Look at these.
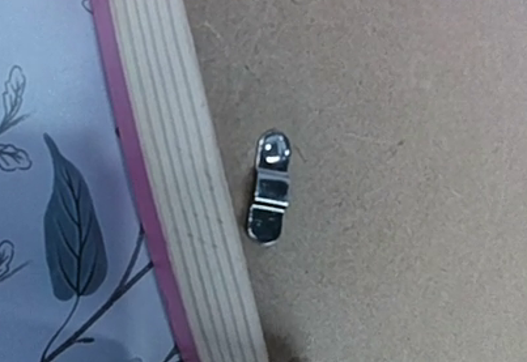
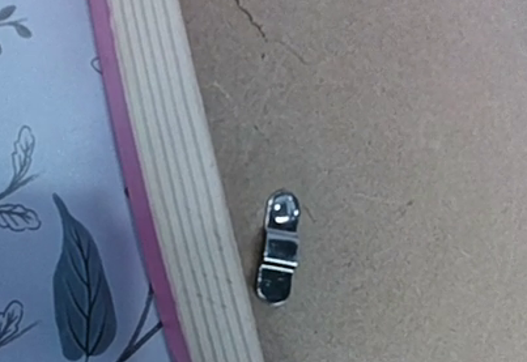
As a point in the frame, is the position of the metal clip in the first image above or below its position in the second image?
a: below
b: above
b
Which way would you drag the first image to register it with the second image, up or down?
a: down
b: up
a
